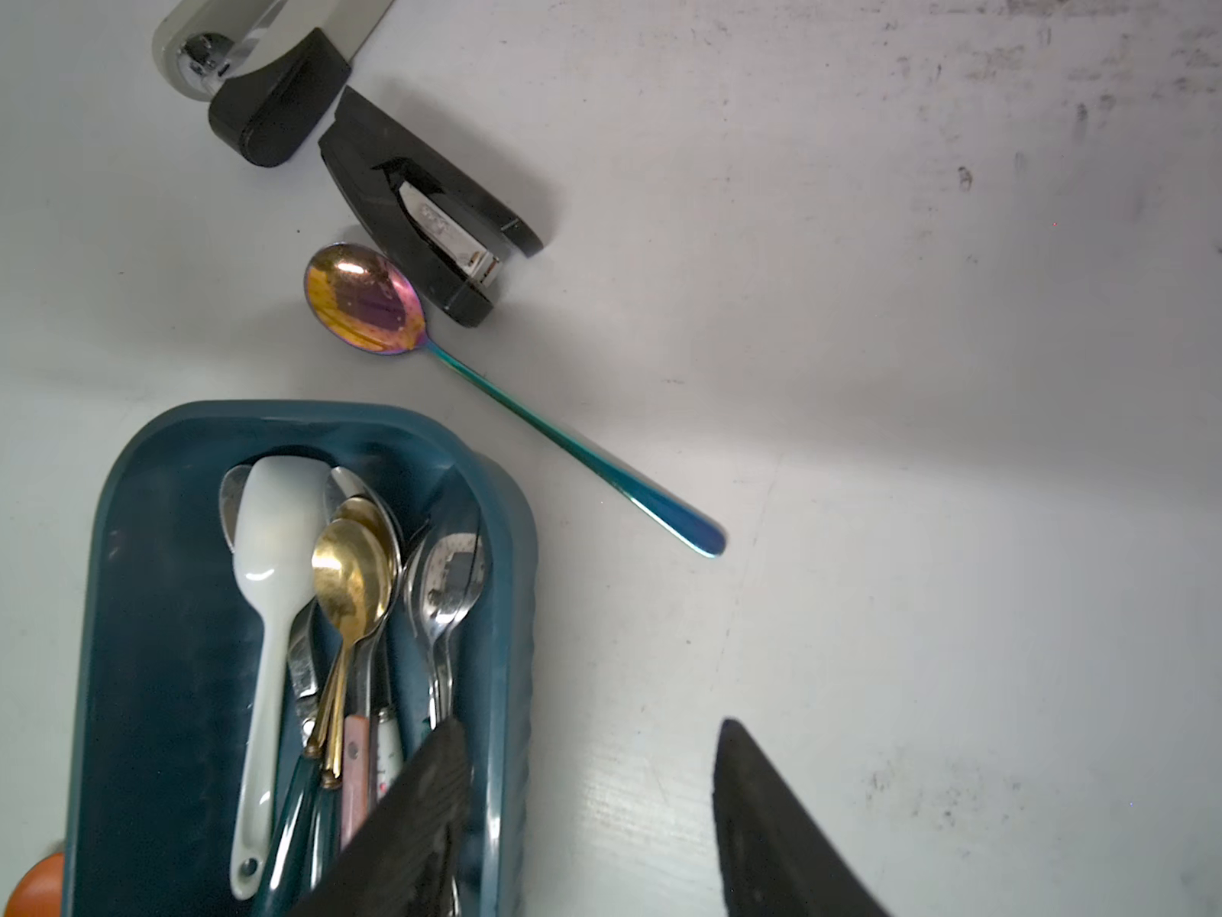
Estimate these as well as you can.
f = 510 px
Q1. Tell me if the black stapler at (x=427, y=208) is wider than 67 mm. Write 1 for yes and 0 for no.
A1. 0

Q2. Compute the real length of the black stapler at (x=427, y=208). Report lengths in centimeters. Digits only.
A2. 9.4

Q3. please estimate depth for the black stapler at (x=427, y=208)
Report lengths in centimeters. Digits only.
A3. 20.9

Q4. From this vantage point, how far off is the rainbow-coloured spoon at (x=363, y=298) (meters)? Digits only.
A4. 0.219

